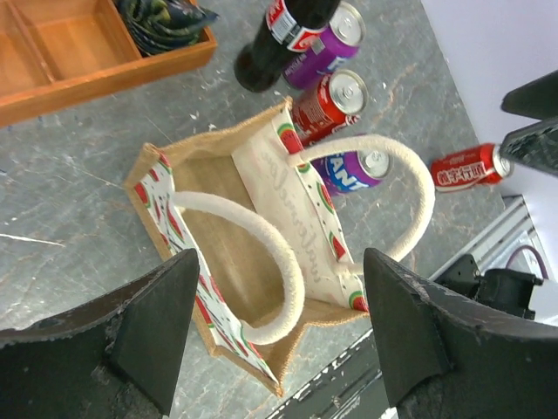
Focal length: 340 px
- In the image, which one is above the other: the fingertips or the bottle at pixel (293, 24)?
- In the image, the bottle at pixel (293, 24) is above the fingertips.
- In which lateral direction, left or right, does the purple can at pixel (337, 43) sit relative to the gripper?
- Easy: right.
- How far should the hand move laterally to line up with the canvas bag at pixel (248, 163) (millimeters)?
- Probably 36 millimeters left.
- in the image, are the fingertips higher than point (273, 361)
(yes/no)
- Yes.
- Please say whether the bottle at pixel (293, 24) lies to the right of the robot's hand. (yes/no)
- Yes
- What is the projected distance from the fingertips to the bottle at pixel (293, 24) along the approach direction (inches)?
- It's 10.5 inches.
